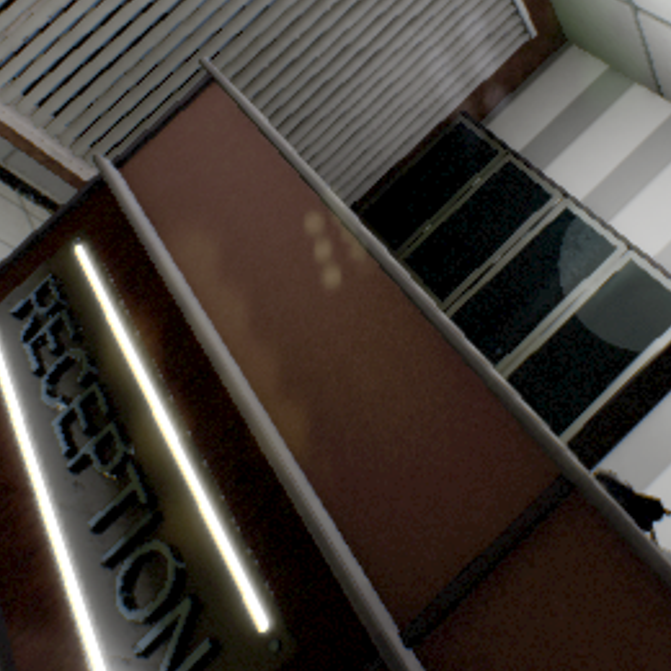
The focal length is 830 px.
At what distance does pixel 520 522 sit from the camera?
1505 mm

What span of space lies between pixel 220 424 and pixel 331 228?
1.67 ft

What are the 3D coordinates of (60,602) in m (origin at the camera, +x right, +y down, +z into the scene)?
(-0.58, 0.54, 1.97)

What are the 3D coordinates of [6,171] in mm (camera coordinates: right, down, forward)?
(-1706, -889, 4354)

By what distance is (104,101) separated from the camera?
441 centimetres

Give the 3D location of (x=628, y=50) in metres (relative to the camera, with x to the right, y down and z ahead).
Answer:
(2.00, -1.94, 5.23)

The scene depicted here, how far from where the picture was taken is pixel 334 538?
1.65 metres

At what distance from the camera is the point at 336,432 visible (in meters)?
1.78

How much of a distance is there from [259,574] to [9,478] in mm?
805

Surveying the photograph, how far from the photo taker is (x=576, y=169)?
221 inches

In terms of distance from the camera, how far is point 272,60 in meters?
4.69

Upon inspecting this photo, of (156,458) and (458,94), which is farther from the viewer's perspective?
(458,94)

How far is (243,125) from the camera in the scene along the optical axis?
228 cm

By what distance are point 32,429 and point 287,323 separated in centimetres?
74

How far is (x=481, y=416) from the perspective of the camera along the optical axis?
1627 millimetres

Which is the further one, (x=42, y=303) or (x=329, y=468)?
(x=42, y=303)

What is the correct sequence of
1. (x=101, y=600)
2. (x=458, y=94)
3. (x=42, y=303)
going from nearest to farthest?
(x=101, y=600) < (x=42, y=303) < (x=458, y=94)

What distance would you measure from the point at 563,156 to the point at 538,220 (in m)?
1.00

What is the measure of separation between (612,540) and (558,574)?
0.35ft

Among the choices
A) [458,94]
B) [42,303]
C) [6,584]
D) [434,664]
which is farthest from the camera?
[458,94]

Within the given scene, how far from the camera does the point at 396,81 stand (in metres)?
5.35

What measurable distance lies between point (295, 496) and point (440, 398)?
1.09 feet
